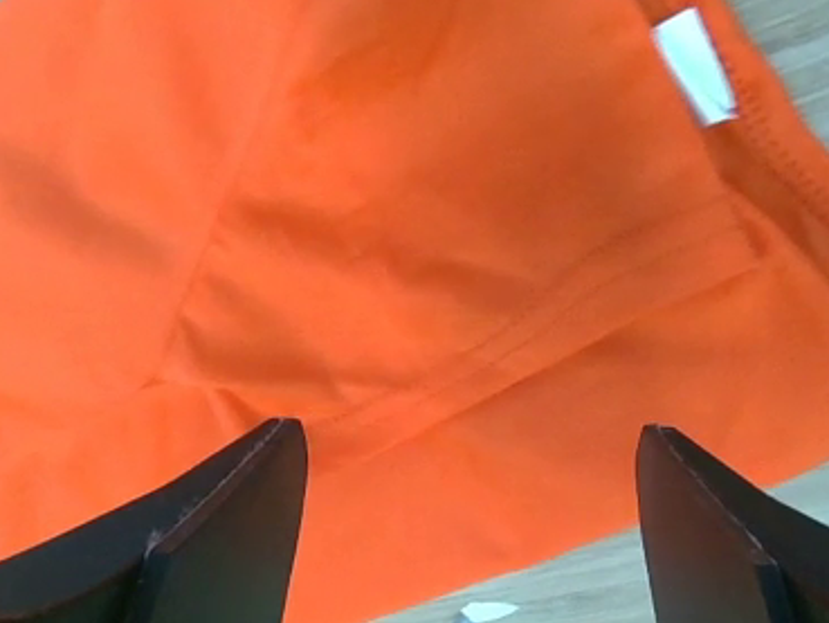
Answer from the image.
The white label seen at (686, 46) — left of the gripper or not? Answer: no
The orange cloth seen at (331, 142) — left of the gripper or not? Answer: yes
How far ahead of your fingertips is the white label seen at (686, 46), counting only the way the gripper faces? Report lengths in centimetres. Answer: around 10.8 cm
i need the depth for the orange cloth seen at (331, 142)
Report lengths in centimetres. Answer: around 24.4 cm
